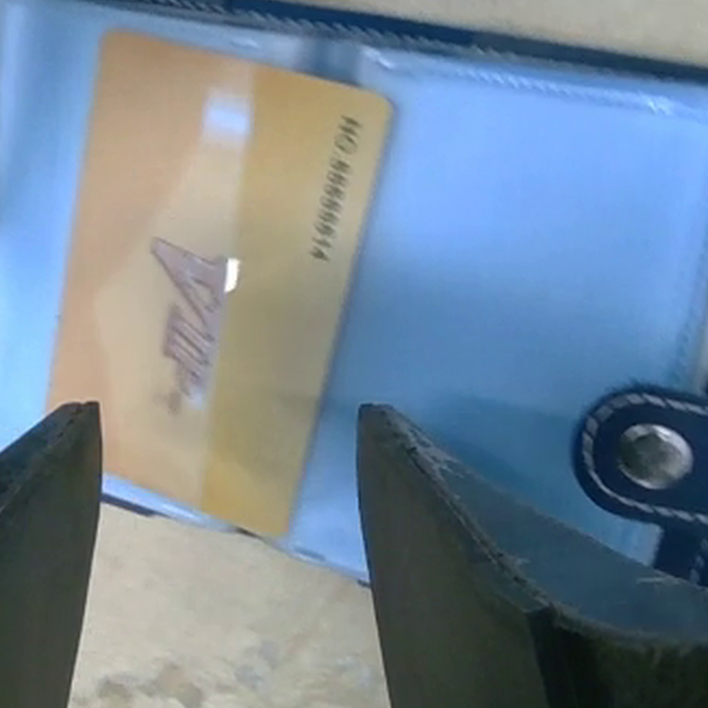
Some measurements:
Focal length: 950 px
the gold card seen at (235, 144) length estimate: 0.09 meters
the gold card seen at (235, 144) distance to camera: 0.17 meters
